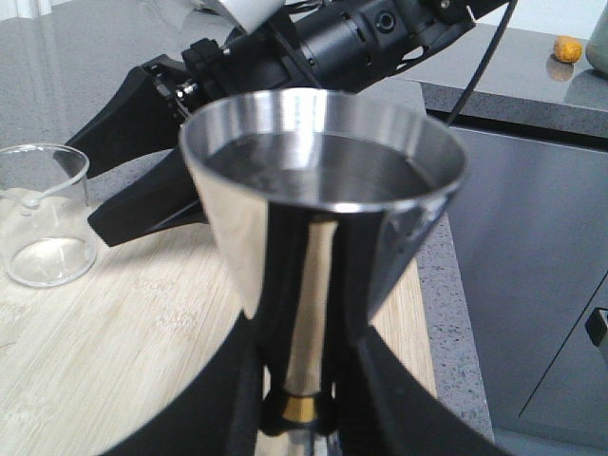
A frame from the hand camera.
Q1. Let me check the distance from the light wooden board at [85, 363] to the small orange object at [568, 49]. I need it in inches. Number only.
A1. 38.7

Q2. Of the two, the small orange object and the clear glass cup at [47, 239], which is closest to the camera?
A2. clear glass cup

